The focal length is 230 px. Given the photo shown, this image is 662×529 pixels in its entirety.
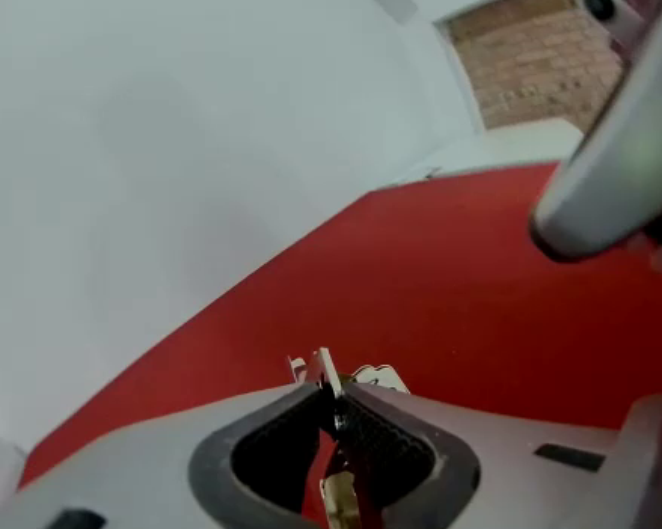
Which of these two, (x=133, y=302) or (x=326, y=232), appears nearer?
(x=133, y=302)

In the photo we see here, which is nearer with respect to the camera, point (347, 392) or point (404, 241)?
point (347, 392)

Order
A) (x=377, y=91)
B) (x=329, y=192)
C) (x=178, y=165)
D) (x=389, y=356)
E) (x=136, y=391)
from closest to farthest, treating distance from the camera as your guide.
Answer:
(x=389, y=356) < (x=136, y=391) < (x=178, y=165) < (x=329, y=192) < (x=377, y=91)

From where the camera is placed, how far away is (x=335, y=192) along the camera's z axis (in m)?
0.630

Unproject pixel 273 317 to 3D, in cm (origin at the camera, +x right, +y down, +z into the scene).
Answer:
(-7.8, 7.2, 30.0)

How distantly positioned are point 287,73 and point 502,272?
0.685 meters

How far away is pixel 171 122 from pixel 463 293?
0.576 m

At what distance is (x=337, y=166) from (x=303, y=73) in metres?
0.298

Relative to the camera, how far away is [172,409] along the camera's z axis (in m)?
0.203

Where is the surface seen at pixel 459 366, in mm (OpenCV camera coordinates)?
(95, 75, 147)

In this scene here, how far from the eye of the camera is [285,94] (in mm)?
520

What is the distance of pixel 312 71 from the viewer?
0.567 m

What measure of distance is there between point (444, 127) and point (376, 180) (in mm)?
714

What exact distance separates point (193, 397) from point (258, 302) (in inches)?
6.86

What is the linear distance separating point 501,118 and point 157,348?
1788mm

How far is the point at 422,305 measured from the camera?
0.216 metres

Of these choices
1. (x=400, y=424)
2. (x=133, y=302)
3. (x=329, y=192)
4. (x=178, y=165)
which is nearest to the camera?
(x=400, y=424)

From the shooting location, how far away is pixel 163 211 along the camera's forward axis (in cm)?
37.3

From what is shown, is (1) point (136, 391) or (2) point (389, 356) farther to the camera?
(1) point (136, 391)

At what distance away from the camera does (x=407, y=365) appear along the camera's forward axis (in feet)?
0.544

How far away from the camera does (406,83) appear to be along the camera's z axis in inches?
33.63

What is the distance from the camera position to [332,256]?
397mm

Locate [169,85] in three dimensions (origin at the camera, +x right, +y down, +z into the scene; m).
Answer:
(-0.336, -0.385, 0.349)
